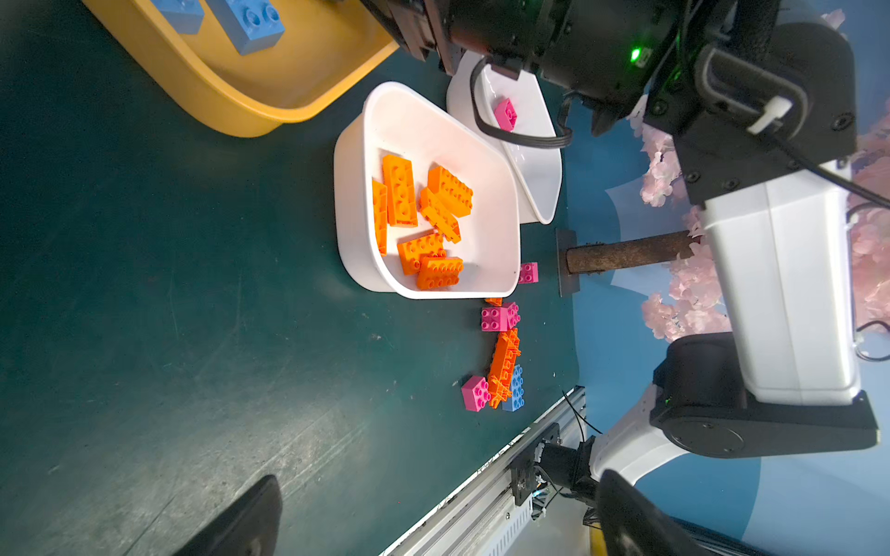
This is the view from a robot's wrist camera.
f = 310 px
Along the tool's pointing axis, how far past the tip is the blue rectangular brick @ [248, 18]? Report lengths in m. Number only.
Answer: 0.197
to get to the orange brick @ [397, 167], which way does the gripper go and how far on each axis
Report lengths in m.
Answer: left 0.040, then up 0.064, then forward 0.276
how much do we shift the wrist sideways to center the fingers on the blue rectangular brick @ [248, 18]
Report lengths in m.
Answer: left 0.120
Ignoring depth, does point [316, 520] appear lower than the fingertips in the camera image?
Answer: yes
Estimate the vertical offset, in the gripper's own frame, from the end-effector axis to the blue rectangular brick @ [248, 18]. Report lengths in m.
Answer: up 0.153
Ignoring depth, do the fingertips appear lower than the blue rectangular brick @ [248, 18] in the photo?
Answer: yes
